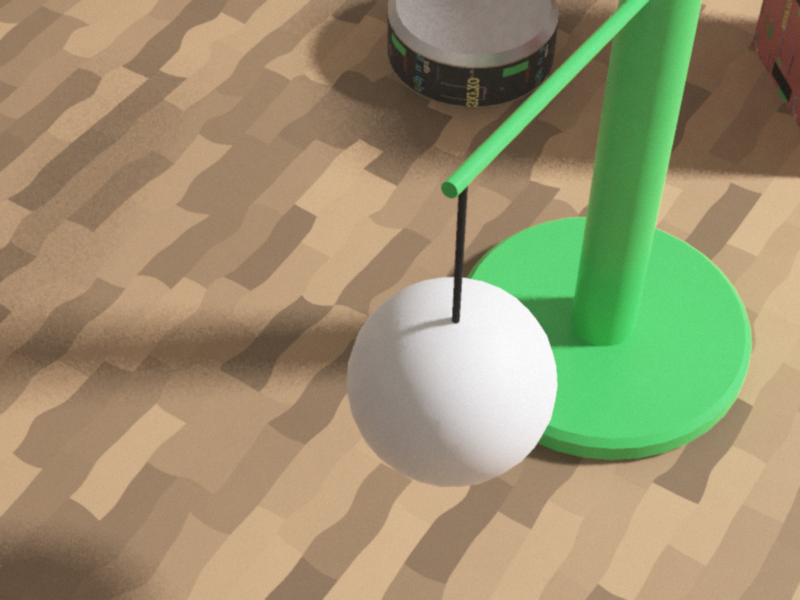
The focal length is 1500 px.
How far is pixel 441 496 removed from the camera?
601 millimetres

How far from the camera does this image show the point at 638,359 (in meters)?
0.628

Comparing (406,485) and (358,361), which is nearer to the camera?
(358,361)

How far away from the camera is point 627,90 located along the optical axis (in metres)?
0.524

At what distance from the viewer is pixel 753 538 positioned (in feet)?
1.934

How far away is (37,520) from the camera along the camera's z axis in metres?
0.593

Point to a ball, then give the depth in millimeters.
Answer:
[451, 382], 445 millimeters

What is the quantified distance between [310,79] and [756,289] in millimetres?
246

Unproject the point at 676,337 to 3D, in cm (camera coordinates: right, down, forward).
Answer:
(11.7, 1.6, 63.5)

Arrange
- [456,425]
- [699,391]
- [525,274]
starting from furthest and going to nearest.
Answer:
[525,274]
[699,391]
[456,425]

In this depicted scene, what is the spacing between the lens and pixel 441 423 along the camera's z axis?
1.466 ft

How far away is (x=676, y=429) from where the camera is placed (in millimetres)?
606

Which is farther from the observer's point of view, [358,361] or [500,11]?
[500,11]

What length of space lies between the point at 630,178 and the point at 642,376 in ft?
0.340

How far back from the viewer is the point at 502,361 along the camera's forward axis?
1.473 ft

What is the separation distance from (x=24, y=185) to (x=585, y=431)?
0.293m

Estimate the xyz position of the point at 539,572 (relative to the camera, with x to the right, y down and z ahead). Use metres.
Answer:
(0.054, 0.105, 0.579)

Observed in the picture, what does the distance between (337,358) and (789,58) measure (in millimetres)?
275
